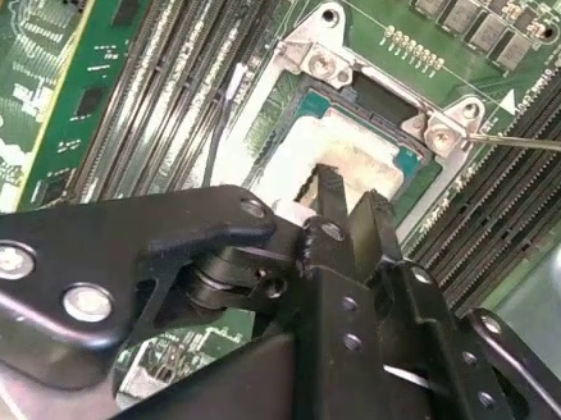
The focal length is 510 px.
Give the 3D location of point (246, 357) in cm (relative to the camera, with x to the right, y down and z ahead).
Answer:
(-0.5, 2.2, 7.6)

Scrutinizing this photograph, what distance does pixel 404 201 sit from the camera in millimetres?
185

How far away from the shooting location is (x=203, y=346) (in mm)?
223

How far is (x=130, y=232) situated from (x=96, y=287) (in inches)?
0.65

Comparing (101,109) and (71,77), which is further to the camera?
(101,109)

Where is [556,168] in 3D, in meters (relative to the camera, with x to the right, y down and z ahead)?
(0.097, -0.015, 0.173)

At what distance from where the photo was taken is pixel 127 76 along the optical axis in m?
0.17

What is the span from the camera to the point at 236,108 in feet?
0.57

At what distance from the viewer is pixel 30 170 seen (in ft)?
0.50

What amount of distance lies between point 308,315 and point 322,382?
1.9cm

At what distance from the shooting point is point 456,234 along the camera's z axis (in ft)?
0.62

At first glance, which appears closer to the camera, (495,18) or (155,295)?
(155,295)

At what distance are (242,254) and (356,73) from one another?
0.09 meters

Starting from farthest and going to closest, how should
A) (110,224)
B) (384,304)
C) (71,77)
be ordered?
(71,77) → (384,304) → (110,224)

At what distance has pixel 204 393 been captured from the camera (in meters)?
0.07

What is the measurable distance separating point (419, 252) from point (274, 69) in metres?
0.09

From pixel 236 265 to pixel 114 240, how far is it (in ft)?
0.10

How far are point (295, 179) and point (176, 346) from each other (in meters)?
0.10

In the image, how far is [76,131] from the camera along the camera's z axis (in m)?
0.16

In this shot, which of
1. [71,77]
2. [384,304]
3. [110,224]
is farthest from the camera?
[71,77]

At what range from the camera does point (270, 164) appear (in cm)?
17.5

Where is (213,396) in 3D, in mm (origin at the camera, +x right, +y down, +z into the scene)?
(-9, 25, 67)

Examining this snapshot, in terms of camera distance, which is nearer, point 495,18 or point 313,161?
point 495,18
